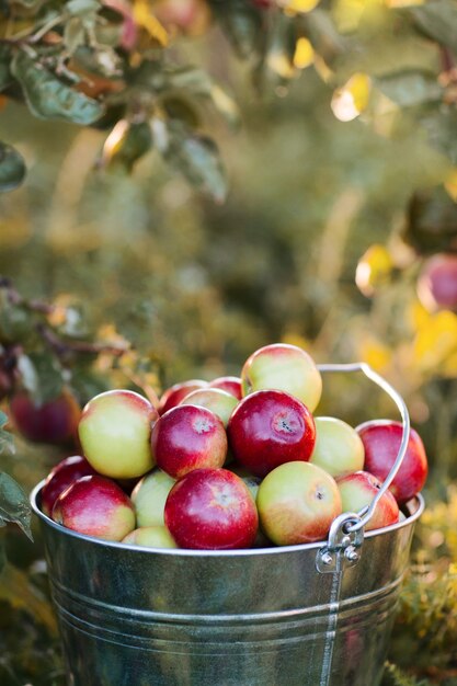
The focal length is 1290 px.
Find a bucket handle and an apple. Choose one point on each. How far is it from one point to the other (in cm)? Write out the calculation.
Bucket handle: at (350, 519), depth ~ 92.7 cm
Apple: at (212, 511), depth ~ 91.3 cm
Offset in the image plane ~ 9.9 cm
Depth offset = 92.7 - 91.3 = 1.4 cm
Distance = sqrt(offset in the image plane**2 + depth offset**2) = sqrt(9.9**2 + 1.4**2) = 10.0 cm
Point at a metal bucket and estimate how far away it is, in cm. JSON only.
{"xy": [231, 605], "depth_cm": 91.5}
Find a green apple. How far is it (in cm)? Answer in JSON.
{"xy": [117, 434], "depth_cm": 98.3}
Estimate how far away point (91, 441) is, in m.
0.990
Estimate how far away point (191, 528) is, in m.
0.919
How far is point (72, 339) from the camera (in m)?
1.342
